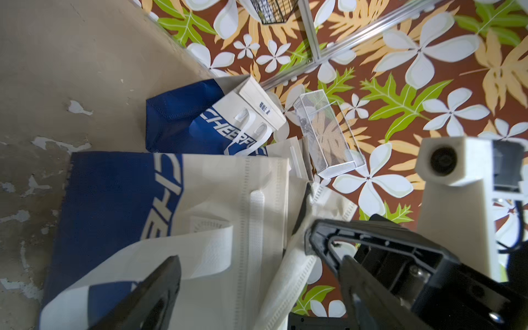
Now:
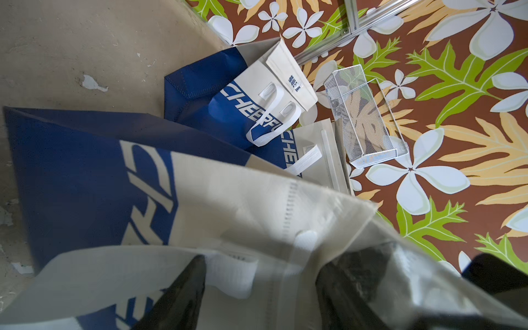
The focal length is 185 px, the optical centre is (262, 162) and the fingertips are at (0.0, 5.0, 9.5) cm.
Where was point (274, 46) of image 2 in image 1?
[246, 80]
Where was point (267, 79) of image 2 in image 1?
[240, 105]
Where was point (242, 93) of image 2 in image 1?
[220, 116]
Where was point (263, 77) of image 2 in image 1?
[237, 104]
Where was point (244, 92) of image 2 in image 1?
[221, 116]
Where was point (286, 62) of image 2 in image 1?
[256, 92]
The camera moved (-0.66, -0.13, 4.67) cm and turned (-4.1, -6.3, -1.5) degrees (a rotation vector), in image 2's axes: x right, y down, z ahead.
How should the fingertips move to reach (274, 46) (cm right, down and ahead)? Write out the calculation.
Match in image 1: (246, 80)
Lens distortion: small
Corrected for the turn = (246, 80) rotated by (4.1, 6.3, 1.5) degrees = (269, 64)
Shift in y = 64 - 46 = 18 px
Pixels from centre = 64 - 162 = -98 px
Depth = (focal length × move down - pixels from centre × move ahead) / shift = (185 × (-0.13) - (-98) × 4.67) / 18 = (-24.05 - (-457.66)) / 18 = 433.61 / 18 = 24.1 cm
Right of the camera ≈ 1.7 cm
Down from the camera ≈ -14.2 cm
From the fingertips = (right, down, depth) - fingertips = (1.7, -14.2, 24.1) - (0.0, 5.0, 9.5) = (1.7, -19.2, 14.6) cm
Between the fingers? no
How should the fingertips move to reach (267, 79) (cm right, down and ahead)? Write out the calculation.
Match in image 1: (240, 105)
Lens distortion: small
Corrected for the turn = (240, 105) rotated by (4.1, 6.3, 1.5) degrees = (262, 90)
Shift in y = 90 - 79 = 11 px
Pixels from centre = 90 - 162 = -72 px
Depth = (focal length × move down - pixels from centre × move ahead) / shift = (185 × (-0.13) - (-72) × 4.67) / 11 = (-24.05 - (-336.24)) / 11 = 312.19 / 11 = 28.4 cm
Right of the camera ≈ 0.8 cm
Down from the camera ≈ -11.9 cm
From the fingertips = (right, down, depth) - fingertips = (0.8, -11.9, 28.4) - (0.0, 5.0, 9.5) = (0.8, -16.9, 18.9) cm
Between the fingers? no
